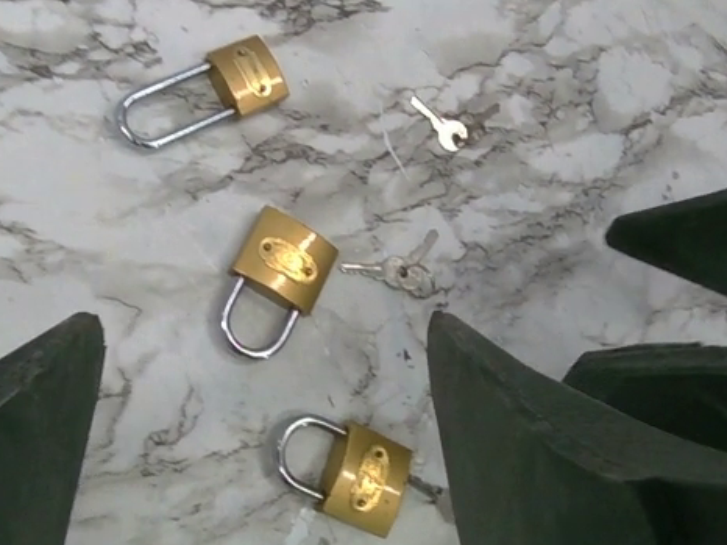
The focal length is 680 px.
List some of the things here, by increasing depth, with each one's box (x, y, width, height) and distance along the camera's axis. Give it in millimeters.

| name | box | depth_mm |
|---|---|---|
| brass padlock | [276, 415, 136, 122] | 263 |
| brass padlock | [220, 206, 119, 153] | 268 |
| brass padlock | [115, 36, 174, 114] | 278 |
| small silver key | [409, 95, 59, 58] | 334 |

